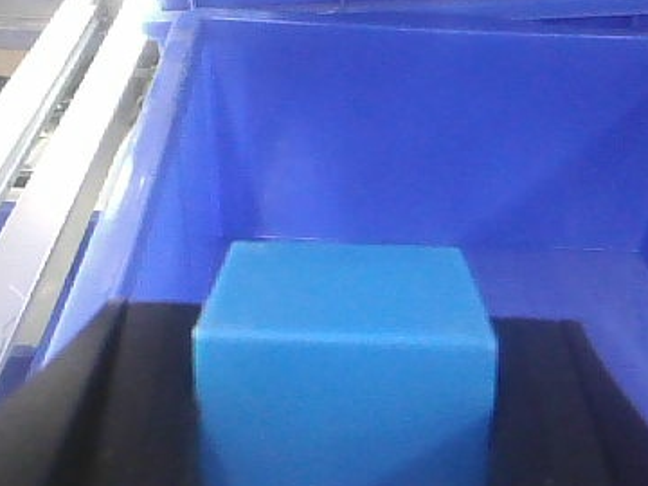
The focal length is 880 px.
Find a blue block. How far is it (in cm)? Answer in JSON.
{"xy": [344, 359], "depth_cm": 9.9}
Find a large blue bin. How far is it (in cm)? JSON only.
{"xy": [629, 186], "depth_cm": 62.4}
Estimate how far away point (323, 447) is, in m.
0.10
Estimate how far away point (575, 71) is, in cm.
58.4
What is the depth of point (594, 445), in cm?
8.6
